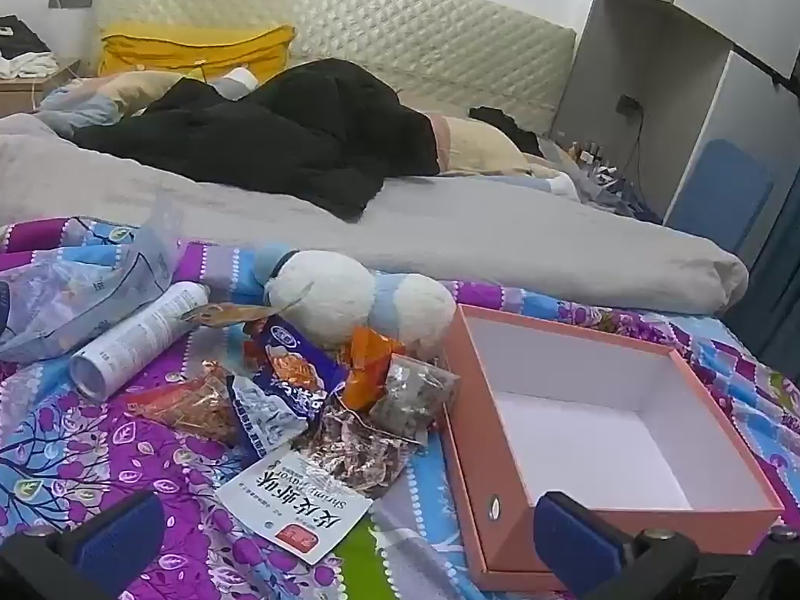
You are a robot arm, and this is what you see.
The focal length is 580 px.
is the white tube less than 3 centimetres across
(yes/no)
no

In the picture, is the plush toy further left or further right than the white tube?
right

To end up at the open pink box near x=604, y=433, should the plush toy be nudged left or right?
right

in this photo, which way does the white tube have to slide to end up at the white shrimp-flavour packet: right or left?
right

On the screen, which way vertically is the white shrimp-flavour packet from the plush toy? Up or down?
down

